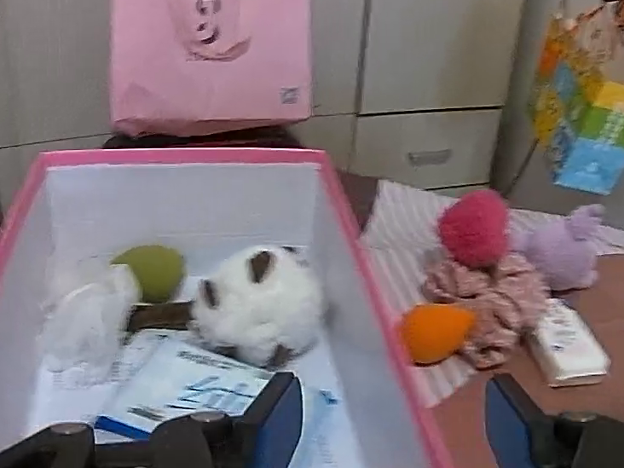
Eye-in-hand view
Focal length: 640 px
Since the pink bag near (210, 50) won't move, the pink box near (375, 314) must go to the left in the image to meet it.
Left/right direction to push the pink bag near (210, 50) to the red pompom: right.
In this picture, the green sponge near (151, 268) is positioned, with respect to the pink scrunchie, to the left.
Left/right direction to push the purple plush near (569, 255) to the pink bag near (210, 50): left.
